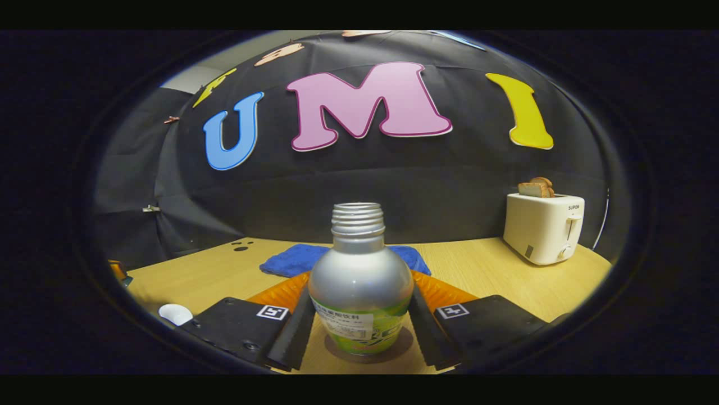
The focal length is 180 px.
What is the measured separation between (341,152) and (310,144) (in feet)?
0.267

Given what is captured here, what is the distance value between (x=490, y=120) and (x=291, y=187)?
1.780 ft

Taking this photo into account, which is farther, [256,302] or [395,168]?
[395,168]

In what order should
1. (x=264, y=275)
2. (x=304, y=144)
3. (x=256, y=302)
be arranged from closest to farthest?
(x=256, y=302)
(x=264, y=275)
(x=304, y=144)

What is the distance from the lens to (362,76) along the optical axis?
1.025ft

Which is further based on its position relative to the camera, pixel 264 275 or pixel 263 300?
pixel 264 275

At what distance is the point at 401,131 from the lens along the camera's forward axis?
1.143 ft

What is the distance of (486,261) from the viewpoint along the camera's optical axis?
11.30 inches

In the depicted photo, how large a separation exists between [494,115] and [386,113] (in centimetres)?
27.0

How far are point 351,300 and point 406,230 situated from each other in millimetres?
382

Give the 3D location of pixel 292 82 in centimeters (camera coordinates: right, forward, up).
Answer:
(-18.4, 34.0, 37.9)

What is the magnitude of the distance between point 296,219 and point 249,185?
202 mm

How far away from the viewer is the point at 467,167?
0.345m

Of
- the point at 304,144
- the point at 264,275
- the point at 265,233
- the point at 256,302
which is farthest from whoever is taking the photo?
the point at 265,233

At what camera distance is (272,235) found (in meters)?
0.540

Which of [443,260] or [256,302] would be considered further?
[443,260]

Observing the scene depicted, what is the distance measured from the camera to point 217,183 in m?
0.440

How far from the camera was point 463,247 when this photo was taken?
0.380 m

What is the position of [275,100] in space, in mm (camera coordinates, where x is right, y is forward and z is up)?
(-235, 367, 333)

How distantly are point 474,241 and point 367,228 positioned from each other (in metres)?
0.444

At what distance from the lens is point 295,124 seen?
38.2cm

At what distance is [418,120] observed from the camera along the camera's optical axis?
13.00 inches

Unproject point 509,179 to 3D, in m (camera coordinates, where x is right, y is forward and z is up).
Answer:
(0.371, 0.323, 0.078)
